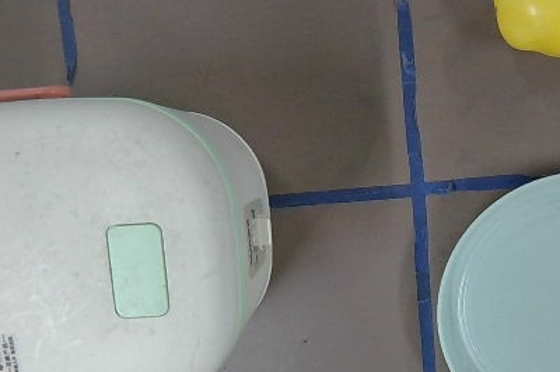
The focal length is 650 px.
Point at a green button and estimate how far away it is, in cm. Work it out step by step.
Position in the image: (133, 242)
Edge pixels: (133, 223), (143, 317)
Apparent span = sqrt((143 - 133)^2 + (317 - 223)^2) = 95 px
Physical span ≈ 4.5 cm
Depth = focal length * physical span / apparent span = 650 * 4.5 / 95 = 30.8 cm
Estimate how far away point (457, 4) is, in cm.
46.1
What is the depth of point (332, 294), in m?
0.499
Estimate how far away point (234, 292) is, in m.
0.330
